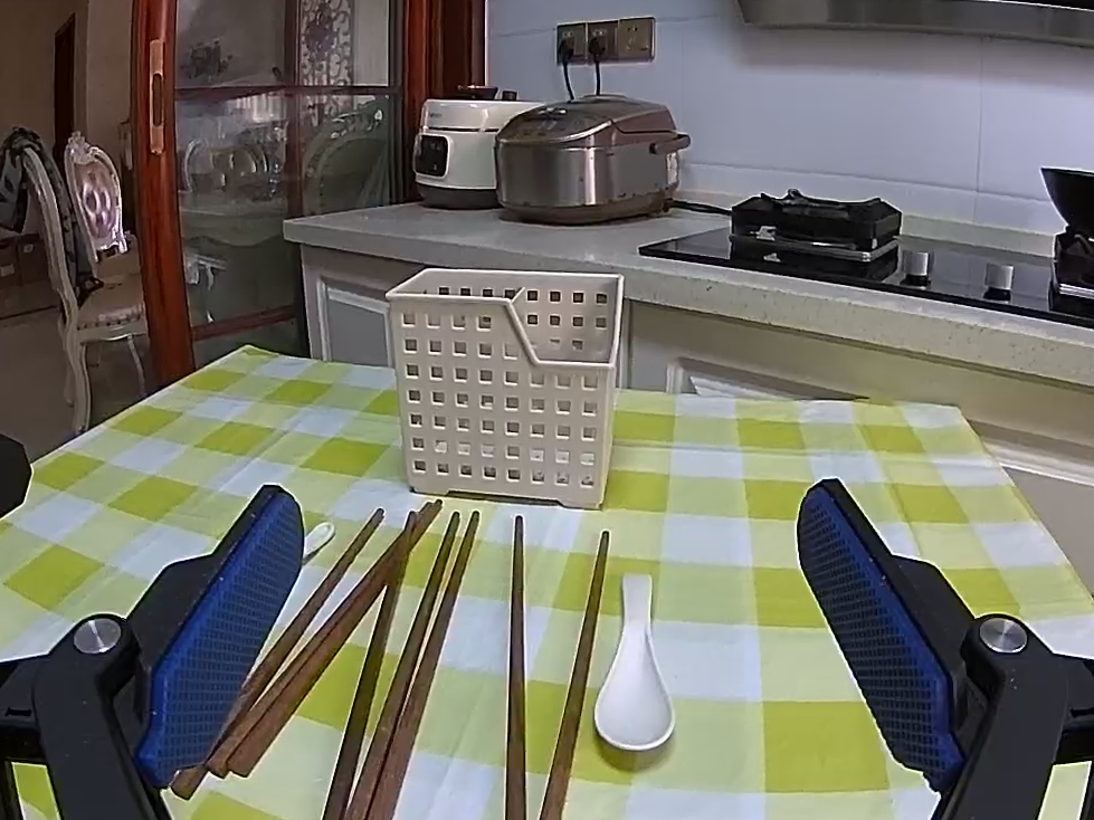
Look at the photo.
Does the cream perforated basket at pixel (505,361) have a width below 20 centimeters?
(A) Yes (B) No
A
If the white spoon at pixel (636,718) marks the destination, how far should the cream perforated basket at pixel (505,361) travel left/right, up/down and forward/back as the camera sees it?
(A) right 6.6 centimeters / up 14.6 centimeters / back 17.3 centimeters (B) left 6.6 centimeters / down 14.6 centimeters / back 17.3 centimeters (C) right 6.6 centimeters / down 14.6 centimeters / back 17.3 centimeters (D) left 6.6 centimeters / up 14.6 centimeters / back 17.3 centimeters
C
